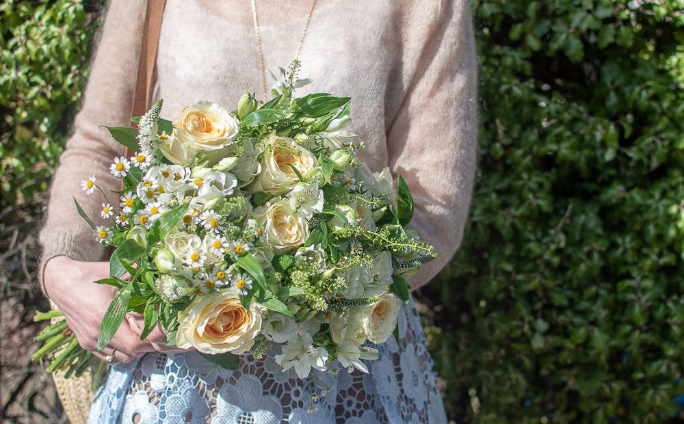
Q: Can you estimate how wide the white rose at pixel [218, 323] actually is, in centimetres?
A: 8.3 cm
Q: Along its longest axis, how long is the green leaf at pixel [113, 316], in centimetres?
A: 8.0 cm
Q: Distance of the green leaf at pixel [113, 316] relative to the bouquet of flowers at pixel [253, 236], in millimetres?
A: 172 mm
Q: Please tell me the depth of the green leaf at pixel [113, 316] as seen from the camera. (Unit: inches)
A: 27.4 in
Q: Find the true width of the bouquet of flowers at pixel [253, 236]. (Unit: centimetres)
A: 26.6 cm
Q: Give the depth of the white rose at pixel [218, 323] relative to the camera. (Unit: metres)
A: 0.672 m
